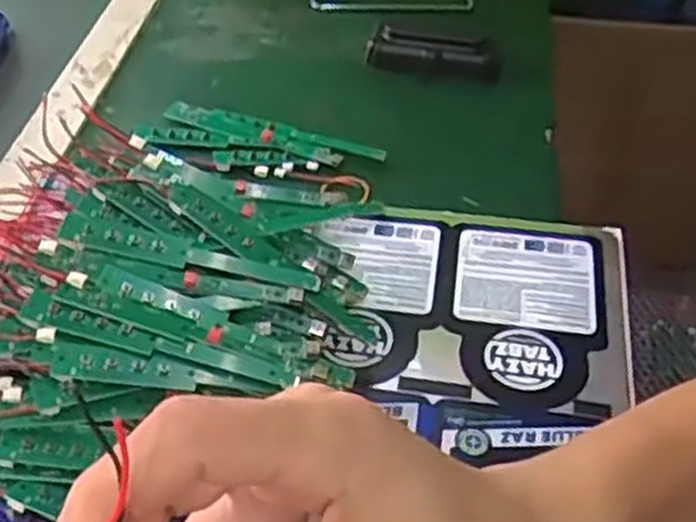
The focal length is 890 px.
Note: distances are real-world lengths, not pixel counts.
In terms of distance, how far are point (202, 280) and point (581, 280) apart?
0.768 ft

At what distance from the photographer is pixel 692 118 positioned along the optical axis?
1.153 metres

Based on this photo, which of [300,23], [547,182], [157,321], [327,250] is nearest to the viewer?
[157,321]

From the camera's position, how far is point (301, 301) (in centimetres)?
48.2

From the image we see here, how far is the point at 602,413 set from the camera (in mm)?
478

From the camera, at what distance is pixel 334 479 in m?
0.203

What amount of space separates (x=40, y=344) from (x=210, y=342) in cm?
8.3

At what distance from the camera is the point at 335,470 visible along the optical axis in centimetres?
20.4

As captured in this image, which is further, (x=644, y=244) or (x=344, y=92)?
(x=644, y=244)

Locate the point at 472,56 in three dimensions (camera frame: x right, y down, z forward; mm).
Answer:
(102, -168, 745)

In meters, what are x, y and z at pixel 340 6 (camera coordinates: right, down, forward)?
(-0.007, -0.236, 0.841)

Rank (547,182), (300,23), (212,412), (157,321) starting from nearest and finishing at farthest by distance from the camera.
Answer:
(212,412) < (157,321) < (547,182) < (300,23)

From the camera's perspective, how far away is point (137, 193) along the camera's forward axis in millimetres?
515

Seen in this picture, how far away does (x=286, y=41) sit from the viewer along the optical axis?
78.4 cm

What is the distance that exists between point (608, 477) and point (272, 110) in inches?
21.24

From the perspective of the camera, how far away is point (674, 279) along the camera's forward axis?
3.471 feet

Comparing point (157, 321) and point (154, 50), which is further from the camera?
point (154, 50)

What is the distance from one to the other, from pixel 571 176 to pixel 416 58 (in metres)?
0.534

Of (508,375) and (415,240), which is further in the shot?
(415,240)

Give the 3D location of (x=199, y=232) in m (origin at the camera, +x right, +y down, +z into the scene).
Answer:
(-0.084, -0.016, 0.500)

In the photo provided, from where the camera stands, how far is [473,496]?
0.228 meters

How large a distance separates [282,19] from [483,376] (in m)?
0.450

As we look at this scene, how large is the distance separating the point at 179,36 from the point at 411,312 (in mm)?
373
